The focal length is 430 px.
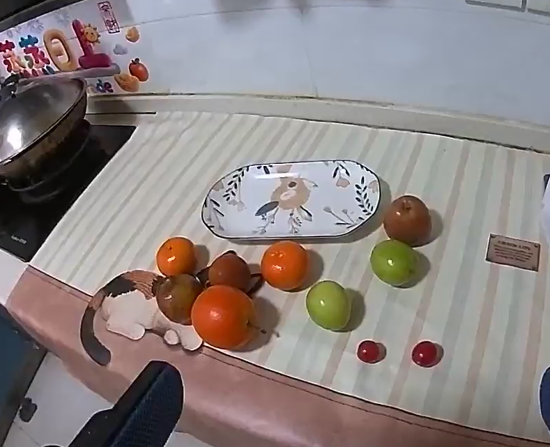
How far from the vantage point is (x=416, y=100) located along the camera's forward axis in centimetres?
69.0

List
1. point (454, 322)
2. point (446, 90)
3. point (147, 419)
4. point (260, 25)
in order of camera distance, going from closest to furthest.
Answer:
point (147, 419) → point (454, 322) → point (446, 90) → point (260, 25)

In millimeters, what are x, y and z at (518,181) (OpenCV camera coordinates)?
(377, -70, 592)

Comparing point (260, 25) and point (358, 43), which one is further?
point (260, 25)

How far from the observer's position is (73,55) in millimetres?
989

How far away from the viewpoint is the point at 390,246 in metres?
0.520

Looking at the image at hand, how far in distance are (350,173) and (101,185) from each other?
52.3cm

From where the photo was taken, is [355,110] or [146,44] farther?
[146,44]

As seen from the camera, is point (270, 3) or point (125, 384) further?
point (270, 3)

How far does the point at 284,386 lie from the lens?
47.8 centimetres

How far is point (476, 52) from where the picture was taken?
0.569 meters

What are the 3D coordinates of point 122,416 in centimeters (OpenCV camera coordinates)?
(-3.8, 4.4, 9.1)

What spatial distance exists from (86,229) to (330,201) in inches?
18.49

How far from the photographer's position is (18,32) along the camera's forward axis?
1.012 meters

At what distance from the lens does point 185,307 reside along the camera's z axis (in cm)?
54.4

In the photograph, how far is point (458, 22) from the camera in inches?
21.60

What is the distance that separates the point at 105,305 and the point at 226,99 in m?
0.482

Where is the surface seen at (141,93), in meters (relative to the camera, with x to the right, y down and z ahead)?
(-0.337, -0.317, 0.994)

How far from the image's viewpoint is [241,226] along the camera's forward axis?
0.659 m

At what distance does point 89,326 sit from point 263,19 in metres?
0.581

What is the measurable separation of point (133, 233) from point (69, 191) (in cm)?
27.0

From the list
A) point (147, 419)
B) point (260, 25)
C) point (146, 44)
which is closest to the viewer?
point (147, 419)

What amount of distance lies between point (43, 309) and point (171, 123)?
0.492m
